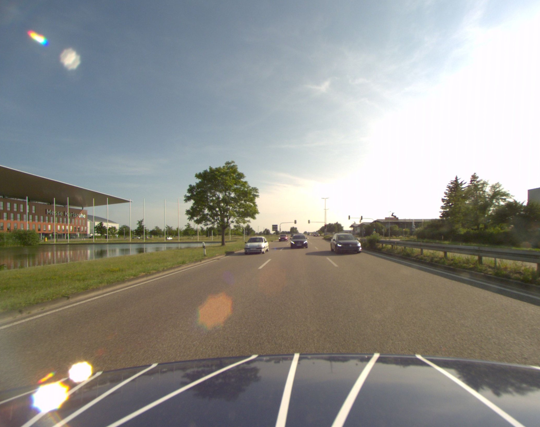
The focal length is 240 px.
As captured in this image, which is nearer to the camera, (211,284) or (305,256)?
(211,284)

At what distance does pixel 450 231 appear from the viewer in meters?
43.5

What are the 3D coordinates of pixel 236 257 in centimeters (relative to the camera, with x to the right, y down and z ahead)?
(-246, 333, 1813)

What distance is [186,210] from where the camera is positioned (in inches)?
1450

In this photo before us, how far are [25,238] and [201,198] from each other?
56.3 meters

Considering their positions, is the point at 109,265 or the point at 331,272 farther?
the point at 109,265

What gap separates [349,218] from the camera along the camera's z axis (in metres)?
62.4

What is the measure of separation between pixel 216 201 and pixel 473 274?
3507cm

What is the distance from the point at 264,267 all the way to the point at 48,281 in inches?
359

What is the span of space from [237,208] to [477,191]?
41.4 m

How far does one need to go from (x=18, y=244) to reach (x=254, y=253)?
225 feet

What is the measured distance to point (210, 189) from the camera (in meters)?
34.8

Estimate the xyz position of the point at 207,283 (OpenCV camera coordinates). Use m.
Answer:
(-2.17, 2.50, 8.51)

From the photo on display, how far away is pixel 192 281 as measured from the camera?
911 cm

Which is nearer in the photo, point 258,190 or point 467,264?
point 467,264

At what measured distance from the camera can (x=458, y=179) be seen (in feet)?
176

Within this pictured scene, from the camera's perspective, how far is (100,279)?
12053 millimetres

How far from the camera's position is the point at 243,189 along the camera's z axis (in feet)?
117

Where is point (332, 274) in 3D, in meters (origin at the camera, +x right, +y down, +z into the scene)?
(2.45, 2.39, 8.82)

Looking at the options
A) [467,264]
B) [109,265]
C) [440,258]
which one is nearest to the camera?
[467,264]

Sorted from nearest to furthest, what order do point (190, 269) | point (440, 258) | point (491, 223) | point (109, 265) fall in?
point (440, 258) → point (190, 269) → point (109, 265) → point (491, 223)

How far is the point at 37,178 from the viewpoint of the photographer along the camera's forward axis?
89.9m

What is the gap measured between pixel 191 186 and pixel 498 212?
1734 inches
